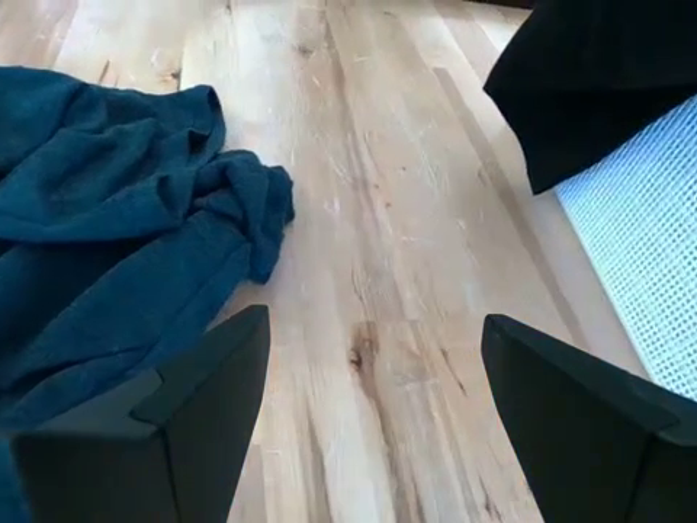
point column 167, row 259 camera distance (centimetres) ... 19.8
